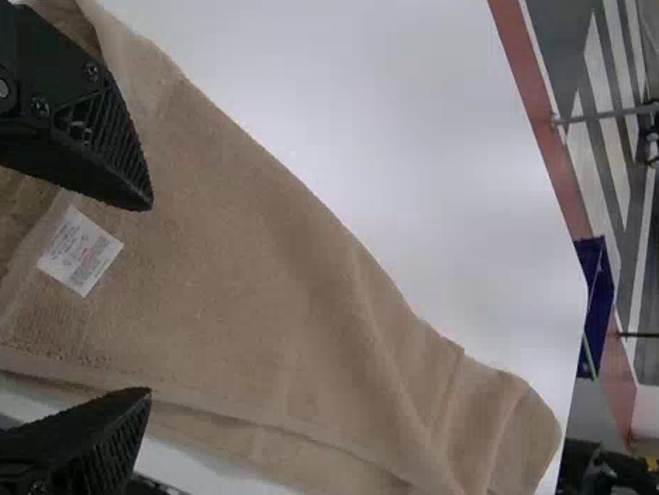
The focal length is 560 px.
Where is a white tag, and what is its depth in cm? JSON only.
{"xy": [80, 253], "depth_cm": 23.4}
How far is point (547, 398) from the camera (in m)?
0.837
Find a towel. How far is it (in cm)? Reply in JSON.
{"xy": [282, 351], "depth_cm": 35.5}
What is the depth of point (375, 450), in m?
0.442
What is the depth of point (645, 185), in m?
6.852
